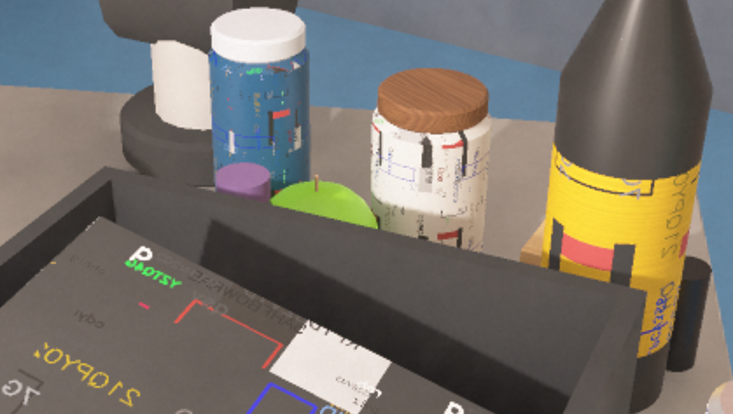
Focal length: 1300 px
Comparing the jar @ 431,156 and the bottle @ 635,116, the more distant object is the jar.
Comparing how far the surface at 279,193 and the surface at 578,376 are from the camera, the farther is the surface at 279,193.
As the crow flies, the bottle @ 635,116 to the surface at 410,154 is 0.19 m.
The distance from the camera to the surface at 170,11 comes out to 0.89 m.
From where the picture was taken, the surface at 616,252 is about 0.66 m away.
